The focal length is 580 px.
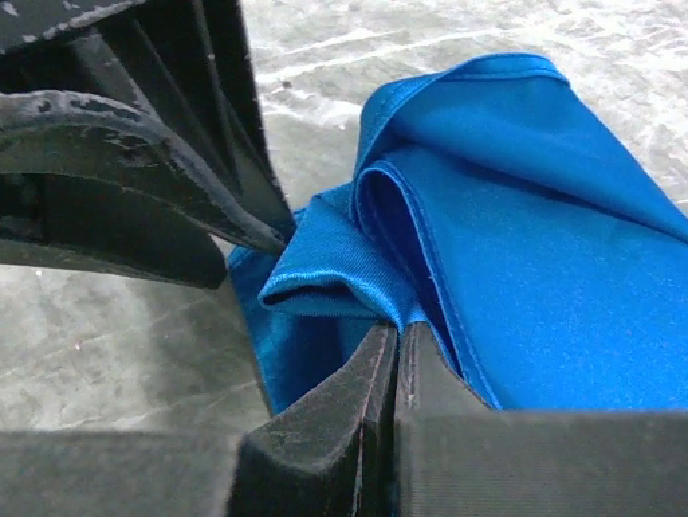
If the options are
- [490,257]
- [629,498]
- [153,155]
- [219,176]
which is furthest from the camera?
[490,257]

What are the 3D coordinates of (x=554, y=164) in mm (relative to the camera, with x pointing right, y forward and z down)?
(66, 175, -29)

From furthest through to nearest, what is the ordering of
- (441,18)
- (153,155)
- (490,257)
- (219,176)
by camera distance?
(441,18) > (490,257) > (219,176) > (153,155)

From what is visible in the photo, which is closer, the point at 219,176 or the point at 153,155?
the point at 153,155

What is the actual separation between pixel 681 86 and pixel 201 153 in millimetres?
190

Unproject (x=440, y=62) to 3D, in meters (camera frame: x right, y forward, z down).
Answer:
(0.040, 0.234, -0.080)

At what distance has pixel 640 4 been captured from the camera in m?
0.243

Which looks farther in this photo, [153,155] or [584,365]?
[584,365]

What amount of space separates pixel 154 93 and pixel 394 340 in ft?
0.243

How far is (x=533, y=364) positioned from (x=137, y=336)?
11.9 cm

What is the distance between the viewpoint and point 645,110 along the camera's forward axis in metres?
0.213

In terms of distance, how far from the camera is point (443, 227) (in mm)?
175

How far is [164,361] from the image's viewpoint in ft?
0.599

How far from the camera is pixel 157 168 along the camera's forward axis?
0.117 m

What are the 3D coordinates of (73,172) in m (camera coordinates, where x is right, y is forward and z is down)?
(-0.047, 0.110, -0.015)

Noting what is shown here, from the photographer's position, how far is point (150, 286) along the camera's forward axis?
0.196 m

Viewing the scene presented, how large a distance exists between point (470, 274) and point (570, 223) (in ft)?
0.123

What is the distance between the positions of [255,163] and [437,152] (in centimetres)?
5.9

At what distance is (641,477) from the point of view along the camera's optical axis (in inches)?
1.16

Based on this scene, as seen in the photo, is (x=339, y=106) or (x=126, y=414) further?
(x=339, y=106)

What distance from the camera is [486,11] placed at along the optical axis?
0.248 meters

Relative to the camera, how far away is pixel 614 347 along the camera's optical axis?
154 mm
